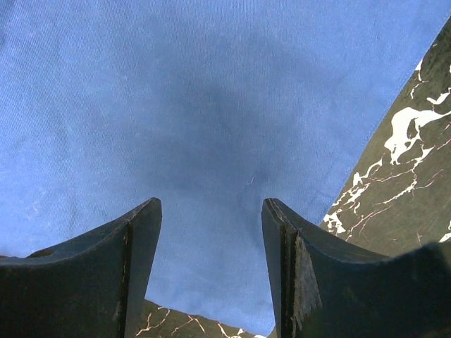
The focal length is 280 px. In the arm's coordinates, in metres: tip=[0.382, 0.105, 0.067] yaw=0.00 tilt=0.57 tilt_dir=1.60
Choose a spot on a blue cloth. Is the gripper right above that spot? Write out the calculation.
Blue cloth: pixel (208, 107)
Where the gripper would land: (214, 174)
Gap right in the image ~ -0.004 m
Gap up in the image ~ 0.047 m
Image right, in the arm's axes = (cos(yaw), sin(yaw)) = (cos(0.00), sin(0.00)) = (1.000, 0.000)
Image up, in the arm's axes = (-sin(yaw), cos(yaw)) = (0.000, 1.000)
Move = gap right * image right + gap up * image up = -0.004 * (1.000, 0.000) + 0.047 * (0.000, 1.000) = (-0.004, 0.047) m
New position = tip + move = (0.382, 0.105) + (-0.004, 0.047) = (0.378, 0.152) m
Distance to move = sqrt((-0.004)**2 + 0.047**2) = 0.047 m
Lined up (within 0.02 m)? 0.047 >= 0.02, so no
